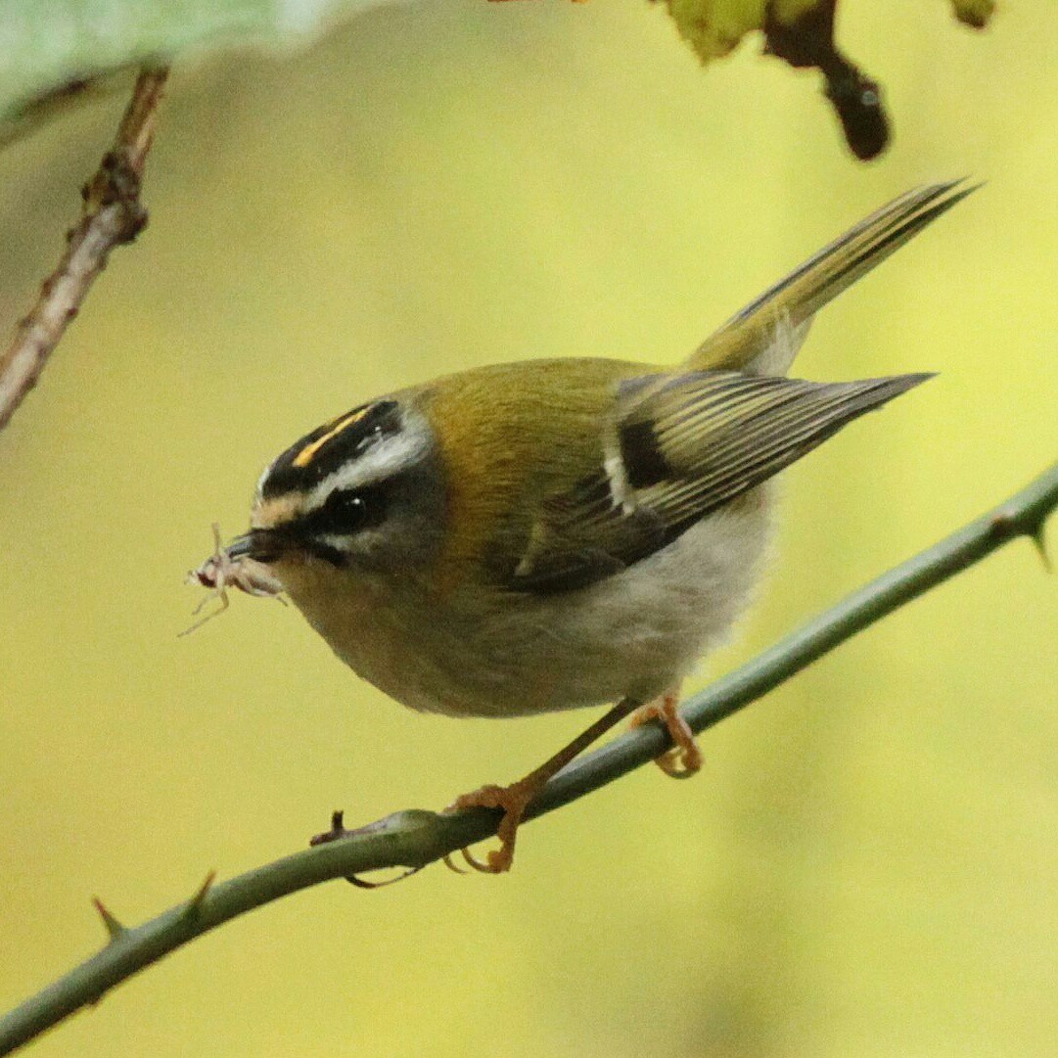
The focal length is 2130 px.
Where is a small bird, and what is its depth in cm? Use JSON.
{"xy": [558, 520], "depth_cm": 22.0}
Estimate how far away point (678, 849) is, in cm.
26.7
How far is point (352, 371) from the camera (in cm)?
27.7
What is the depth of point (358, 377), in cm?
27.7
